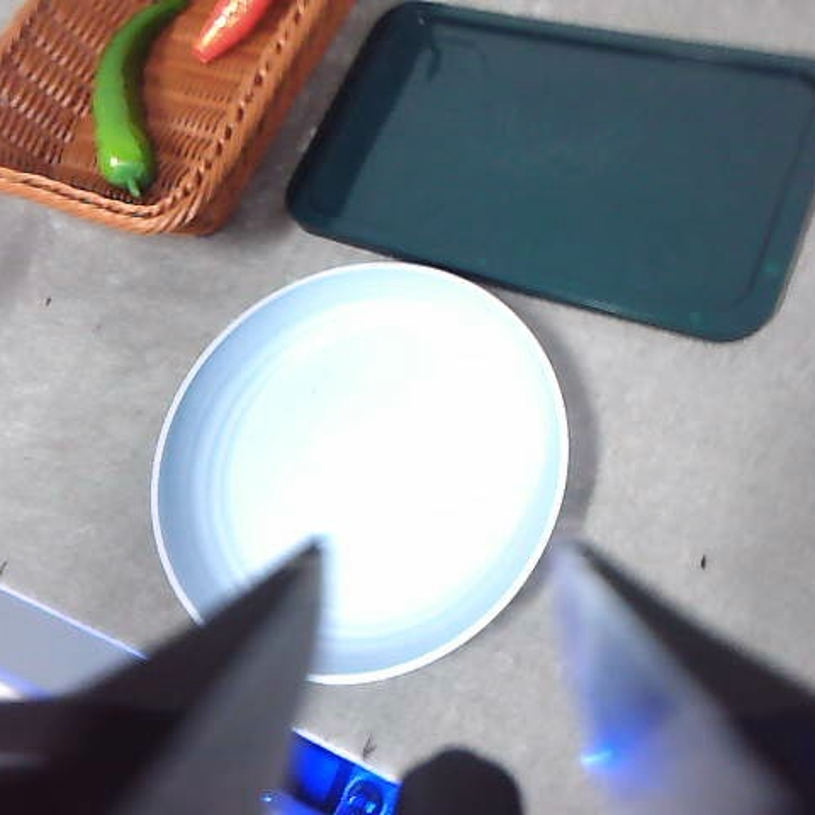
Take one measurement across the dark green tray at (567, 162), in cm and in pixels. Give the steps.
True span ≈ 27.1 cm
Edge pixels: (339, 90), (812, 213)
Apparent span = sqrt((812 - 339)^2 + (213 - 90)^2) = 489 px
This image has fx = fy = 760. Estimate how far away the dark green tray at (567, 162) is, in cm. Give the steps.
Distance from the camera = focal length * true span / apparent span = 760 * 27.1 / 489 = 42.1 cm
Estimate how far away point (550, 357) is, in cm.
37.0
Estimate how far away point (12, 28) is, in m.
0.460
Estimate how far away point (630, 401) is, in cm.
35.2
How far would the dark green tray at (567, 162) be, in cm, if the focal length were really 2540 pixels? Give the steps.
Distance from the camera = focal length * true span / apparent span = 2540 * 27.1 / 489 = 140.8 cm
